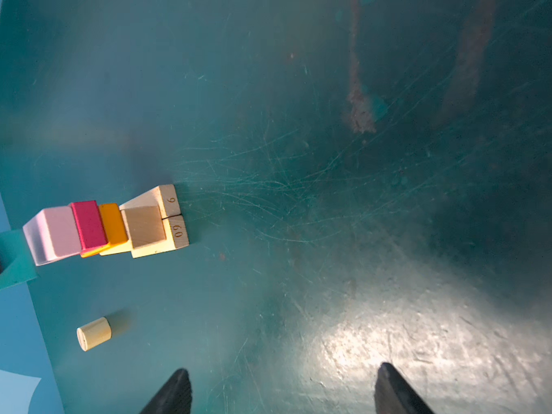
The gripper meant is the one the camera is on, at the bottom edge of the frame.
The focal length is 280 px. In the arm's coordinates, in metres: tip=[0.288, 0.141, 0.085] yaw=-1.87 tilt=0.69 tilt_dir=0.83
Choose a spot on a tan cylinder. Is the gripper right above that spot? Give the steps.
Tan cylinder: at (95, 332)
Where the gripper would land: (354, 300)
Error right in the picture: about -0.332 m
Error up in the picture: about -0.127 m
Picture right, in the arm's axes = (cos(yaw), sin(yaw)) = (cos(-1.87), sin(-1.87)) = (-0.295, -0.956)
Picture up, in the arm's axes = (-sin(yaw), cos(yaw)) = (0.956, -0.295)
Move = error right * picture right + error up * picture up = -0.332 * (-0.295, -0.956) + (-0.127) * (0.956, -0.295) = (-0.023, 0.355) m
Goal = tip + move = (0.288, 0.141) + (-0.023, 0.355) = (0.265, 0.496) m
Length of the move = sqrt((-0.023)^2 + 0.355^2) = 0.356 m
Lined up (within 0.02 m)? 0.356 >= 0.02, so no
